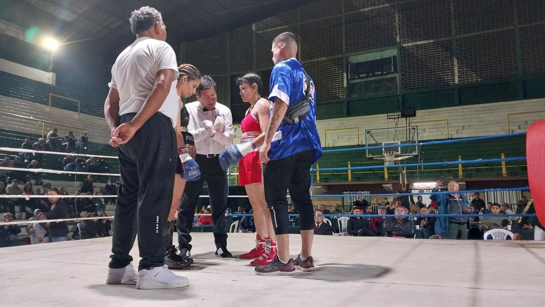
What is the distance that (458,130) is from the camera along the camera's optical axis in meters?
13.3

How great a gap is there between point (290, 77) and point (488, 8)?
1401 centimetres

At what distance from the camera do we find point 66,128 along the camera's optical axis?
13148 mm

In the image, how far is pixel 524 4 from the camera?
41.6 ft

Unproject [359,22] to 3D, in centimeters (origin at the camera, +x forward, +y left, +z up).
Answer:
(1474, -341, 516)

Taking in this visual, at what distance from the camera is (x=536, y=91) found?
12.5m

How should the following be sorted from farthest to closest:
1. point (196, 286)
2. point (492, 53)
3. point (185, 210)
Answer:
1. point (492, 53)
2. point (185, 210)
3. point (196, 286)

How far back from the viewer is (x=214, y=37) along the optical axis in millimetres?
16438

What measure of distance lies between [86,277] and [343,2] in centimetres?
1509

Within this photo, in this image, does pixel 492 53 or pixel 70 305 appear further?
pixel 492 53

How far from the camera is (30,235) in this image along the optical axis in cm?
662

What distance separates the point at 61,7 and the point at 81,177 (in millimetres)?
7218

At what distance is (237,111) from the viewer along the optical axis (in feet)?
52.0

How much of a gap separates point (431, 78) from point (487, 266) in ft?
42.6

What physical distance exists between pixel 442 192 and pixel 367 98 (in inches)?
428

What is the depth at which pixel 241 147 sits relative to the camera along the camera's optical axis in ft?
7.68

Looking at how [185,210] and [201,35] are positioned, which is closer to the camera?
[185,210]

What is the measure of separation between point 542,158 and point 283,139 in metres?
2.14

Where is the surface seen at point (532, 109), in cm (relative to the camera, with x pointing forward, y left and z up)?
(1254, -871, 146)

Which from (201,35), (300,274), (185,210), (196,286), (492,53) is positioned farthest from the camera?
(201,35)

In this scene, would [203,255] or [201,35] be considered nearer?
[203,255]

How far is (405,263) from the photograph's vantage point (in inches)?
93.9

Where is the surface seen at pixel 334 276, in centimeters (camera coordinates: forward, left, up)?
(197, -33, -65)
